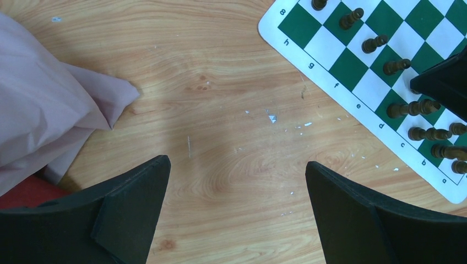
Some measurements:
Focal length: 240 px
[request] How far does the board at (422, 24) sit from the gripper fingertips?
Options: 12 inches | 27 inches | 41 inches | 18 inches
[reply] 12 inches
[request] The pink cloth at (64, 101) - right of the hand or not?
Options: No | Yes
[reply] No
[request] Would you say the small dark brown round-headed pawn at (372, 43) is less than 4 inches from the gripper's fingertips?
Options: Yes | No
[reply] No
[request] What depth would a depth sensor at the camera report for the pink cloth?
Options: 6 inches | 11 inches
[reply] 6 inches
